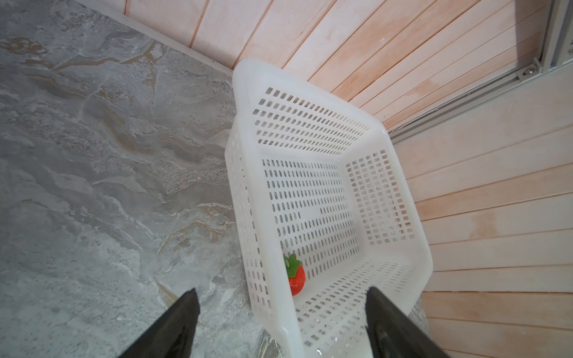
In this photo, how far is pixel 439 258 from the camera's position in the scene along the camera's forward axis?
0.57m

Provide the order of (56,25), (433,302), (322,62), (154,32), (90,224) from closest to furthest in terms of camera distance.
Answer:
(90,224)
(56,25)
(154,32)
(322,62)
(433,302)

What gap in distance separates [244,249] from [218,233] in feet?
0.11

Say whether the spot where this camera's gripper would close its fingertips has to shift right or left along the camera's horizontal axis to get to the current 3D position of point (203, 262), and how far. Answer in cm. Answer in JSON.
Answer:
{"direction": "left", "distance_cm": 7.8}

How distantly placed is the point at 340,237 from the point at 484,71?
51.0 cm

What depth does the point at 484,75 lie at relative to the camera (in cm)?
48.2

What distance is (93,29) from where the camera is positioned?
20.0cm

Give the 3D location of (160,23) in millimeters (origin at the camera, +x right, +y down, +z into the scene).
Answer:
(-157, -195, 260)

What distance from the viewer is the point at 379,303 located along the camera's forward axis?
0.266 feet

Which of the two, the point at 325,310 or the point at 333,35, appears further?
the point at 333,35

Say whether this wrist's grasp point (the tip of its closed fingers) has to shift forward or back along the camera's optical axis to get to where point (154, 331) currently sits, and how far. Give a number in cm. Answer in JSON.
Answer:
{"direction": "back", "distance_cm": 2.7}

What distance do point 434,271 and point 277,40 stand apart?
2.234 feet

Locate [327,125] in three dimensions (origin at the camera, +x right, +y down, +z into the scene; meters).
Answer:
(0.071, -0.083, 0.306)

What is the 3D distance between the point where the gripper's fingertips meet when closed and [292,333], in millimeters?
66

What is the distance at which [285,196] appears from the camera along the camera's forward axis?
0.30 metres

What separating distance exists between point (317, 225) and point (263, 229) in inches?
7.49

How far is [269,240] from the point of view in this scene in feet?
0.50

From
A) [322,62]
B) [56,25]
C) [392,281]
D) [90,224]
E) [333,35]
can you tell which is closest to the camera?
[90,224]

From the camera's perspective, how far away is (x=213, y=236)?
0.709 ft

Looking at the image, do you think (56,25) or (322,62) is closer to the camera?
(56,25)

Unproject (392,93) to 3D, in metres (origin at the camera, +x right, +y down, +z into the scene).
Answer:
(0.270, -0.204, 0.486)

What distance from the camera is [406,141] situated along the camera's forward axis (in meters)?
0.65

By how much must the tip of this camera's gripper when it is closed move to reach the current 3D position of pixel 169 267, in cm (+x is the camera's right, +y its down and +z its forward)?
(-10.2, 2.1, 8.7)

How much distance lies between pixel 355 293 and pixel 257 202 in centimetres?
20.8

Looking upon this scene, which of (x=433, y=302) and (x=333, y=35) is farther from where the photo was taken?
(x=433, y=302)

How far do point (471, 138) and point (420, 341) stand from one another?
0.68 metres

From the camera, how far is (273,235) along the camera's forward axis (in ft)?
0.51
